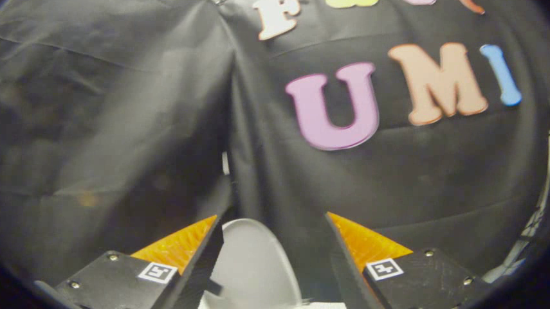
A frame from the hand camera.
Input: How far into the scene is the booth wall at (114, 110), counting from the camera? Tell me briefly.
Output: Approximately 39.9 centimetres.
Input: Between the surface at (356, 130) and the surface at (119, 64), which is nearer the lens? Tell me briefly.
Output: The surface at (119, 64), it seems.
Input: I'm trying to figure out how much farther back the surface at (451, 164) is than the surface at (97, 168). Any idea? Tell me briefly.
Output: Approximately 19.8 centimetres.
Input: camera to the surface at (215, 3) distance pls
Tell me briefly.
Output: 91.4 centimetres from the camera.
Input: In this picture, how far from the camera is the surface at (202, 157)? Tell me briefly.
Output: 60.4 centimetres or so.
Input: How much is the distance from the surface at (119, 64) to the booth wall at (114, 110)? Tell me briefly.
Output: Around 16.8 centimetres, point to point.
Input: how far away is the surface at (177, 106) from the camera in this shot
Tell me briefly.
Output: Depth: 52.9 centimetres.
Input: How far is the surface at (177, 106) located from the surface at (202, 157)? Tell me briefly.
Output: I'd say 18.6 centimetres.
